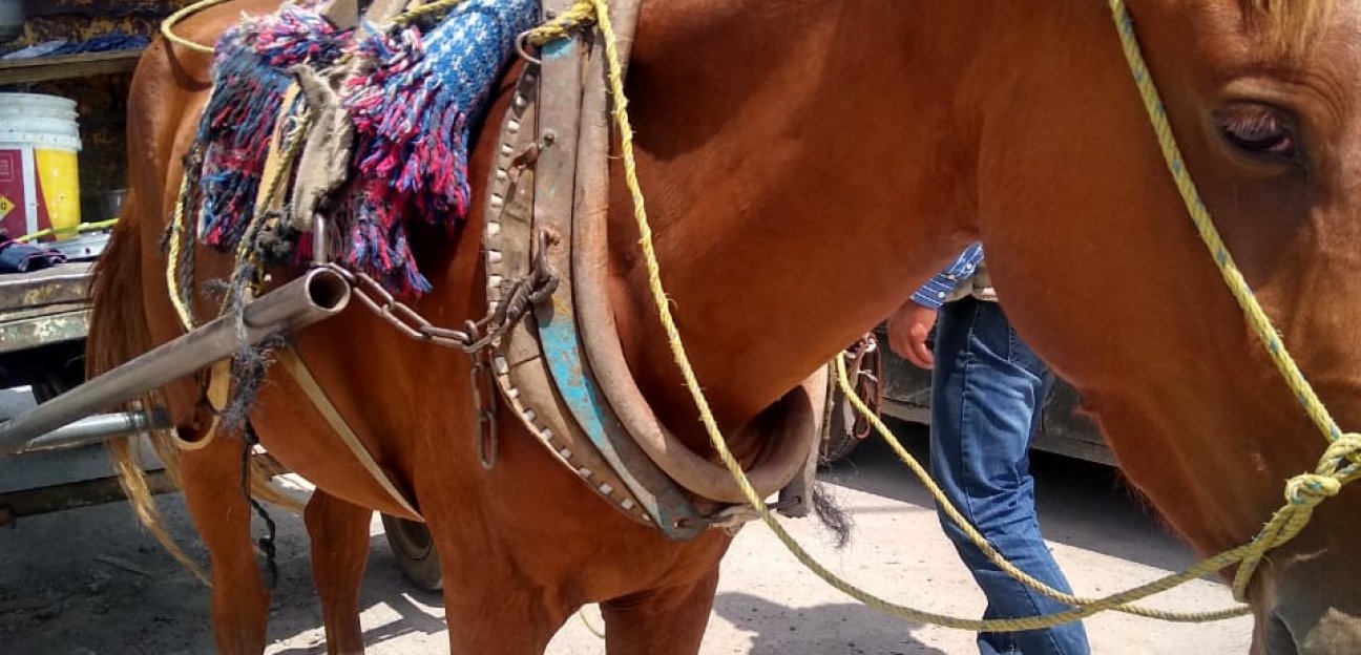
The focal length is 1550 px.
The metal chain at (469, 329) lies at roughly 191.1 centimetres from the camera.
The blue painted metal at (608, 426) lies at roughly 187.2 centimetres from the camera.
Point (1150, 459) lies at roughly 160.4 centimetres from the camera.
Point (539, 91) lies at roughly 190.2 centimetres from the camera.
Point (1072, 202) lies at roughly 157.3 centimetres from the camera.
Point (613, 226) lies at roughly 190.8 centimetres from the camera.
